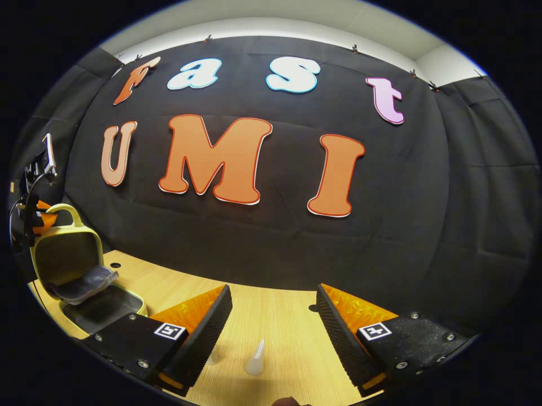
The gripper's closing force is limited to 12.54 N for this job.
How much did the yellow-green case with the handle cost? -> Can't tell from the photo.
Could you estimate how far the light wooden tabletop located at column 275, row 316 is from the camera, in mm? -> 462 mm.
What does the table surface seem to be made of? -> Light wood.
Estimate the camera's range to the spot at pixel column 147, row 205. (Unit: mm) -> 542 mm.
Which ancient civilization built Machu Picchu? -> Machu Picchu was built by the Inca.
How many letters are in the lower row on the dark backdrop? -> There are three letters in the lower row.
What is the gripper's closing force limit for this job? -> The closing force limit is 12.54 N.
